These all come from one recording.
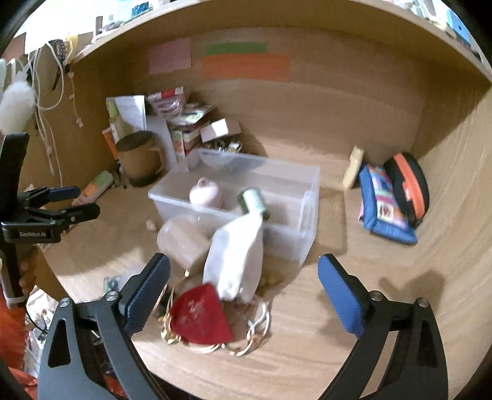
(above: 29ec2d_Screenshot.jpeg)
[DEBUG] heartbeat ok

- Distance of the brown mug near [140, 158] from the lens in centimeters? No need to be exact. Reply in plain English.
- The brown mug near [140, 158] sits 36 cm from the camera.
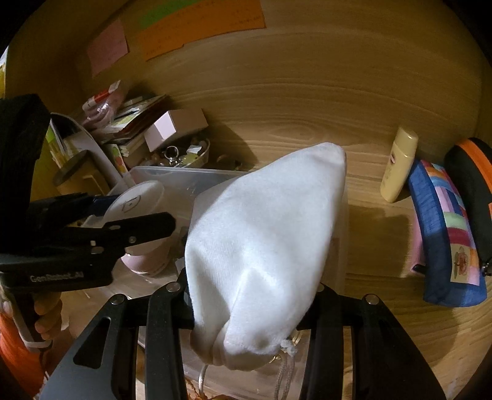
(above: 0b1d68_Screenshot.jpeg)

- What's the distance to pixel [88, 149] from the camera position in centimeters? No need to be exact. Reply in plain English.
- From the look of it, pixel [88, 149] is 23 cm from the camera.
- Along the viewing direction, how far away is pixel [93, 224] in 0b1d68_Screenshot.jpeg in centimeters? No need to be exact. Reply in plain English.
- Along the camera's viewing axis, pixel [93, 224] in 0b1d68_Screenshot.jpeg is 16 cm out.
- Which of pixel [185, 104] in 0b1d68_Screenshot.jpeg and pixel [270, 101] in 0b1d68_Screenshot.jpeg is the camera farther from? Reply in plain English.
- Between pixel [270, 101] in 0b1d68_Screenshot.jpeg and pixel [185, 104] in 0b1d68_Screenshot.jpeg, the one that lies farther from the camera is pixel [185, 104] in 0b1d68_Screenshot.jpeg.
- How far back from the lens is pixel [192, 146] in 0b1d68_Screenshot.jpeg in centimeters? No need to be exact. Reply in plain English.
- The range from the camera to pixel [192, 146] in 0b1d68_Screenshot.jpeg is 25 cm.
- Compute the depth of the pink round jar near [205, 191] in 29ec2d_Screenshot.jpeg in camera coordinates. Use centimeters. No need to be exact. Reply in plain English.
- The distance between the lens and the pink round jar near [205, 191] in 29ec2d_Screenshot.jpeg is 32 cm.
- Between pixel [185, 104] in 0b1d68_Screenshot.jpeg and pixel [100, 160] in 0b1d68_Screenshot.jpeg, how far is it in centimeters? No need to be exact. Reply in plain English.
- A straight line from pixel [100, 160] in 0b1d68_Screenshot.jpeg to pixel [185, 104] in 0b1d68_Screenshot.jpeg would be 16 cm long.
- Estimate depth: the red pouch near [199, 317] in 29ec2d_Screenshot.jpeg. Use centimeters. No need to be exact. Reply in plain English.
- The red pouch near [199, 317] in 29ec2d_Screenshot.jpeg appears at a camera distance of 17 cm.
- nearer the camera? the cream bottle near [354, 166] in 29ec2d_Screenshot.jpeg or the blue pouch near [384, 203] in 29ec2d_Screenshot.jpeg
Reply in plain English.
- Weighing the cream bottle near [354, 166] in 29ec2d_Screenshot.jpeg against the blue pouch near [384, 203] in 29ec2d_Screenshot.jpeg for camera distance, the nearer is the blue pouch.
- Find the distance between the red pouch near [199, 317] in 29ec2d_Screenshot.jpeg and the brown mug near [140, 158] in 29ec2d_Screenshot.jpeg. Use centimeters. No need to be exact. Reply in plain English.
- Measured in 3D, the distance from the red pouch near [199, 317] in 29ec2d_Screenshot.jpeg to the brown mug near [140, 158] in 29ec2d_Screenshot.jpeg is 33 cm.
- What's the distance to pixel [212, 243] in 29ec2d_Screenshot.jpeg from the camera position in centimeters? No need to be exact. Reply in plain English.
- The camera sees pixel [212, 243] in 29ec2d_Screenshot.jpeg at a depth of 22 cm.
